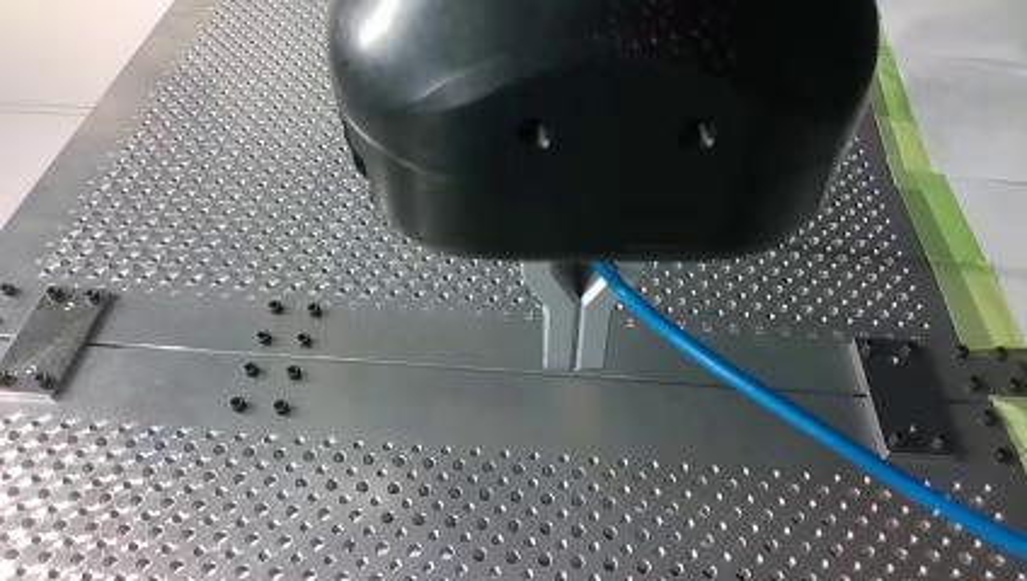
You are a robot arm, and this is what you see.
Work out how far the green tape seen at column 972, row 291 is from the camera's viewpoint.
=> 60.4 centimeters.
